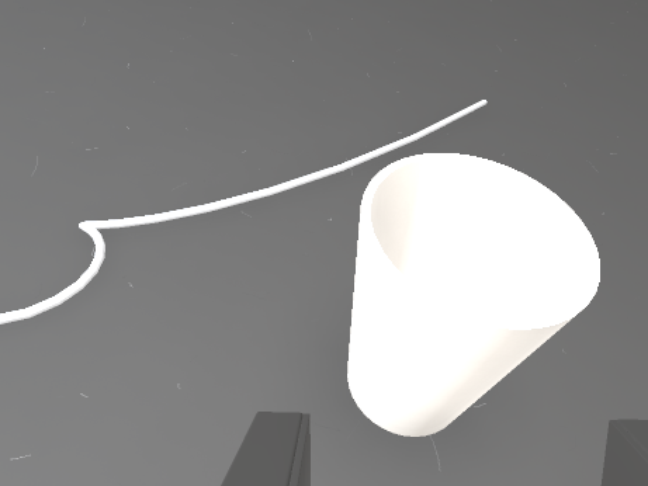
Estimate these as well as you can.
Question: At what distance from the camera does the spot at 454,372 appear (millimeters)? Leave out the unit.
Answer: 155

Question: Are the camera and the cup at 468,263 separated by more than 100 mm? True or false?
Answer: true

Question: Distance of the spot at 193,30 from the lens (millimeters)? Leave out the unit.
Answer: 423

